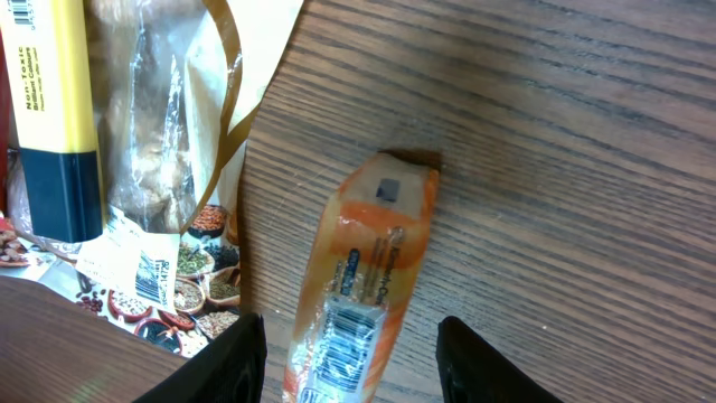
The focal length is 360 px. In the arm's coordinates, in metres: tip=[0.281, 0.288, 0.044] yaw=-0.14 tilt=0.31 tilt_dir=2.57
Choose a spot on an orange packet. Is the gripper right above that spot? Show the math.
Orange packet: at (374, 228)
Going straight down, the gripper lands at: (354, 331)
Gap right in the image ≈ 0.006 m
Gap up in the image ≈ 0.030 m
Image right, in the arm's axes = (cos(yaw), sin(yaw)) = (cos(-0.14), sin(-0.14)) = (0.990, -0.140)
Image up, in the arm's axes = (-sin(yaw), cos(yaw)) = (0.140, 0.990)
Move = gap right · image right + gap up · image up = 0.006 · (0.990, -0.140) + 0.030 · (0.140, 0.990) = (0.010, 0.029) m
New position = tip + move = (0.281, 0.288) + (0.010, 0.029) = (0.291, 0.317) m
Length of the move = √(0.010² + 0.029²) = 0.031 m
Lined up (within 0.02 m)? 0.031 ≥ 0.02, so no
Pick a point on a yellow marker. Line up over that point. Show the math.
Yellow marker: at (40, 22)
Going straight down, the gripper lands at: (354, 331)
Gap right in the image ≈ -0.109 m
Gap up in the image ≈ 0.082 m
Image right, in the arm's axes = (cos(yaw), sin(yaw)) = (cos(-0.14), sin(-0.14)) = (0.990, -0.140)
Image up, in the arm's axes = (-sin(yaw), cos(yaw)) = (0.140, 0.990)
Move = gap right · image right + gap up · image up = -0.109 · (0.990, -0.140) + 0.082 · (0.140, 0.990) = (-0.096, 0.096) m
New position = tip + move = (0.281, 0.288) + (-0.096, 0.096) = (0.185, 0.384) m
Length of the move = √((-0.096)² + 0.096²) = 0.136 m
Lined up before moving (within 0.02 m)? 0.136 ≥ 0.02, so no
